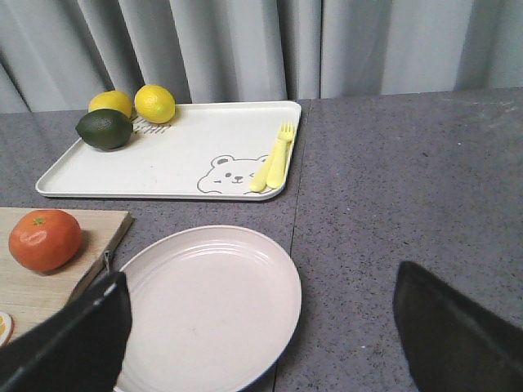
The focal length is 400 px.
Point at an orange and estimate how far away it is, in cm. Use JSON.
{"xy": [46, 237], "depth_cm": 43.0}
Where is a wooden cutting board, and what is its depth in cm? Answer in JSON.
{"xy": [31, 296], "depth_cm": 42.9}
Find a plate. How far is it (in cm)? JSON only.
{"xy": [215, 290], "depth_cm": 41.7}
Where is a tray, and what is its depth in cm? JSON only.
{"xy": [204, 155], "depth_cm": 62.7}
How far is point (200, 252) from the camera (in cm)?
45.9
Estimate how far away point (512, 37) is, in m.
0.642
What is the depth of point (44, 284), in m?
0.440
